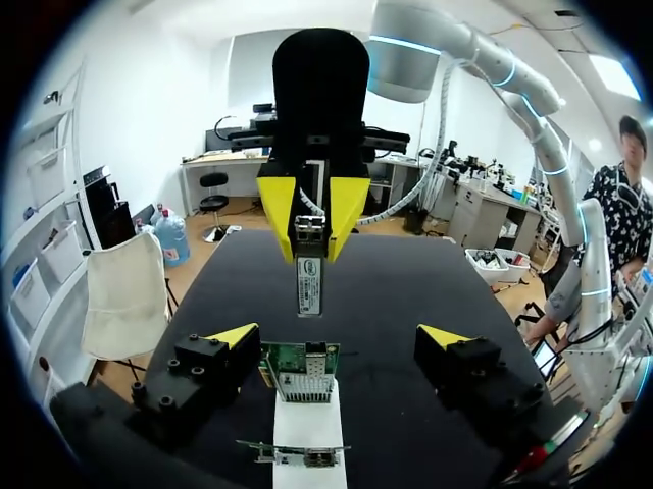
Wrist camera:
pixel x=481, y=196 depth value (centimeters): 146
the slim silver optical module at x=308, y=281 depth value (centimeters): 11
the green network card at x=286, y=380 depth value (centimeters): 16
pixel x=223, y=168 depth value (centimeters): 252
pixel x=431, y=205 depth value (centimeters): 235
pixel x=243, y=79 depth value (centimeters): 199
